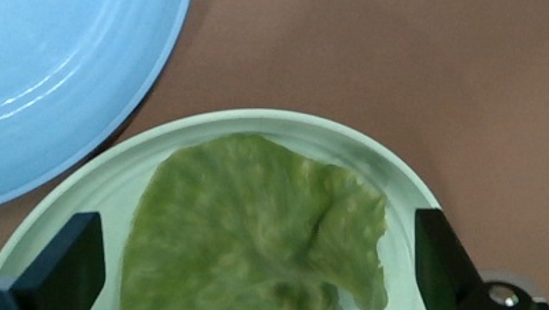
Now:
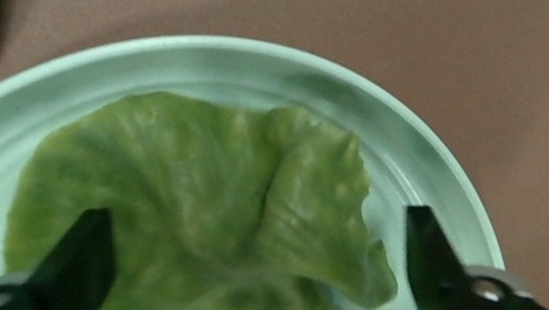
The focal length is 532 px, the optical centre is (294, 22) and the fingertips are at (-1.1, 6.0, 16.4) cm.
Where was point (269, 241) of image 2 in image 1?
[316, 258]
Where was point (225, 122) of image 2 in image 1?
[295, 165]
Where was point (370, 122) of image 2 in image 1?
[392, 183]
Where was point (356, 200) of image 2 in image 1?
[375, 239]
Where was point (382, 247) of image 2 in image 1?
[382, 271]
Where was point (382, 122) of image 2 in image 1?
[401, 184]
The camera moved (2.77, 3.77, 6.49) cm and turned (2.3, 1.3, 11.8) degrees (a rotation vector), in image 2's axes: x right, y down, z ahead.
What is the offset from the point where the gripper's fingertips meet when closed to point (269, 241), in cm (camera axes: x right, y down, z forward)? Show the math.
In image 1: (316, 258)
Lens distortion: small
Without the rotation = (316, 258) rotated by (-2.3, -1.3, -11.8) degrees = (355, 275)
Shift in x = 355 - 269 = 86 px
Pixels from centre = 355 - 294 = 61 px
Depth = (focal length × move right - pixels from centre × move ahead) / shift = (532 × 2.77 - 61 × 6.49) / 86 = (1473.64 - 395.89) / 86 = 1077.75 / 86 = 12.5 cm
Right of the camera = (x - centre x) × depth / focal length = (269 - 294) × 12.5 / 532 = -0.6 cm
Down from the camera = (y - centre y) × depth / focal length = (241 - 22) × 12.5 / 532 = 5.1 cm
From the fingertips = (right, down, depth) - fingertips = (-0.6, 5.1, 12.5) - (-1.1, 6.0, 16.4) = (0.5, -0.9, -3.9) cm
Between the fingers? maybe
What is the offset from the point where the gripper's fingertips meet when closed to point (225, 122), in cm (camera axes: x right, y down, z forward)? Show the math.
In image 1: (295, 165)
Lens distortion: small
Without the rotation = (295, 165) rotated by (-2.3, -1.3, -11.8) degrees = (315, 186)
Shift in x = 315 - 225 = 90 px
Pixels from centre = 315 - 294 = 21 px
Depth = (focal length × move right - pixels from centre × move ahead) / shift = (532 × 2.77 - 21 × 6.49) / 90 = (1473.64 - 136.29) / 90 = 1337.35 / 90 = 14.9 cm
Right of the camera = (x - centre x) × depth / focal length = (225 - 294) × 14.9 / 532 = -1.9 cm
Down from the camera = (y - centre y) × depth / focal length = (122 - 22) × 14.9 / 532 = 2.8 cm
From the fingertips = (right, down, depth) - fingertips = (-1.9, 2.8, 14.9) - (-1.1, 6.0, 16.4) = (-0.8, -3.2, -1.5) cm
Between the fingers? no
